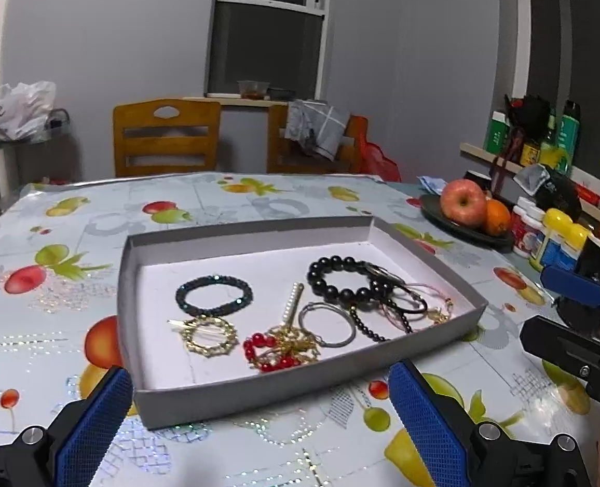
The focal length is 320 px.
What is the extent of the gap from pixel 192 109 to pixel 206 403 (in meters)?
1.15

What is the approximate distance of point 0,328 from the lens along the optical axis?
17.2cm

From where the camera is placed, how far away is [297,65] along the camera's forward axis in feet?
4.39

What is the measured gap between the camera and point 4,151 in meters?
0.88

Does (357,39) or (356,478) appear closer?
(356,478)

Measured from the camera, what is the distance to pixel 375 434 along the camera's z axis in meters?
0.17

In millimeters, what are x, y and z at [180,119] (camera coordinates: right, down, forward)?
(-431, -479, 1080)

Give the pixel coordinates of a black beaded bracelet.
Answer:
(214, 294)

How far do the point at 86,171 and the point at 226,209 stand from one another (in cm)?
104.6

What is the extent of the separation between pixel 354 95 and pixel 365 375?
4.827 ft

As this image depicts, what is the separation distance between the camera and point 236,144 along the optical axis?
1.32 m

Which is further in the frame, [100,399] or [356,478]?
[356,478]

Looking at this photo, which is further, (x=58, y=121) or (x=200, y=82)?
(x=200, y=82)

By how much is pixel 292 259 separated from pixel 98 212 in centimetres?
29.6

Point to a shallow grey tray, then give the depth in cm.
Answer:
[158, 404], 13.6 cm

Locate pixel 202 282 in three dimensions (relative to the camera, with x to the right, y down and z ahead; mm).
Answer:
(-87, 35, 275)

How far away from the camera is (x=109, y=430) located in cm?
7.3

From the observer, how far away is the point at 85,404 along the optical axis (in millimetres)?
69

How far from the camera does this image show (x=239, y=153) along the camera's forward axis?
1.34 m
